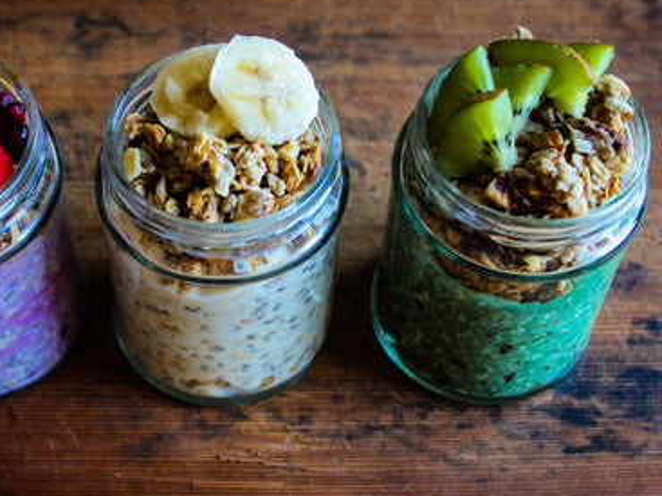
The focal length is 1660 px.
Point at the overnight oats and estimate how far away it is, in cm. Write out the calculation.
Location: (509, 217)
Opposite edges: (451, 397), (563, 47)
Size in the image = √((563 - 451)² + (397 - 47)²) = 367 px
Actual size ≈ 10.9 cm
Depth = focal length × actual size / size in the image = 1660 × 10.9 / 367 = 49.3 cm
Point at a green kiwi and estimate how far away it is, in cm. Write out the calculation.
Location: (554, 58)
Opposite edges: (498, 40), (588, 92)
Size in the image = √((588 - 498)² + (92 - 40)²) = 104 px
Actual size ≈ 3.1 cm
Depth = focal length × actual size / size in the image = 1660 × 3.1 / 104 = 49.5 cm
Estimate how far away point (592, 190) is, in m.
0.482
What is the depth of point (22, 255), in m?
0.508
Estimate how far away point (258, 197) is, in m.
0.482
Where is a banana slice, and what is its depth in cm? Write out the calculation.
Location: (264, 89)
Opposite edges: (224, 47), (303, 130)
Size in the image = √((303 - 224)² + (130 - 47)²) = 115 px
Actual size ≈ 3.4 cm
Depth = focal length × actual size / size in the image = 1660 × 3.4 / 115 = 49.1 cm
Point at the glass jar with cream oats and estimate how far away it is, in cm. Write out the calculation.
Location: (220, 248)
Opposite edges: (184, 53), (246, 399)
Size in the image = √((246 - 184)² + (399 - 53)²) = 352 px
Actual size ≈ 10.6 cm
Depth = focal length × actual size / size in the image = 1660 × 10.6 / 352 = 50.0 cm
